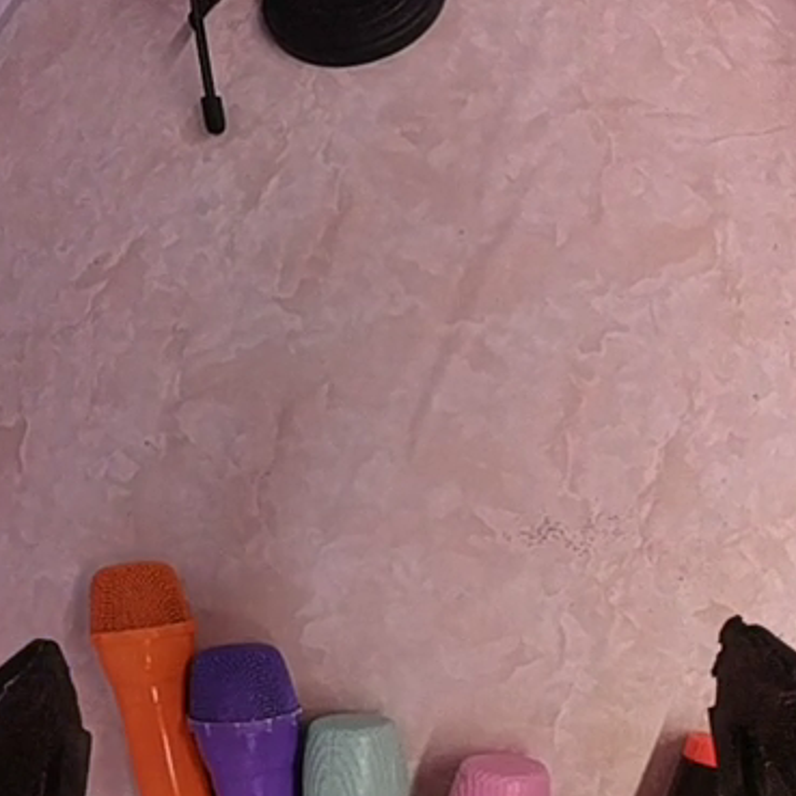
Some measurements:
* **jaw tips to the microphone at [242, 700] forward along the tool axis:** 5in.
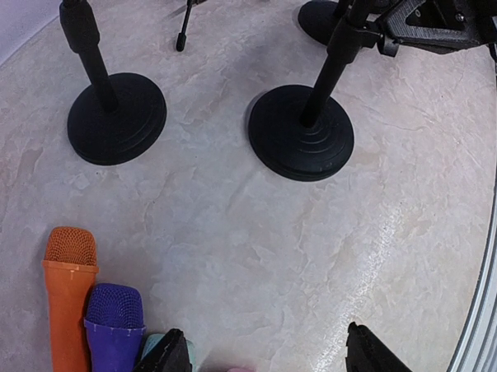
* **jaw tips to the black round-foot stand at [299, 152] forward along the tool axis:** 8in.
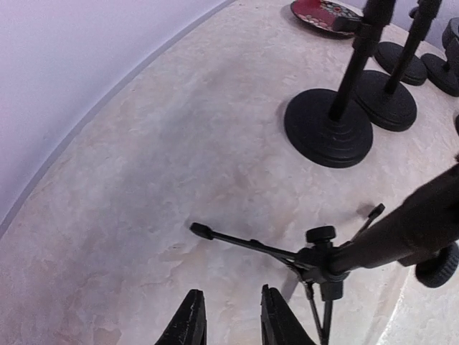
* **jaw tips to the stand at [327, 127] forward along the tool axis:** 8in.
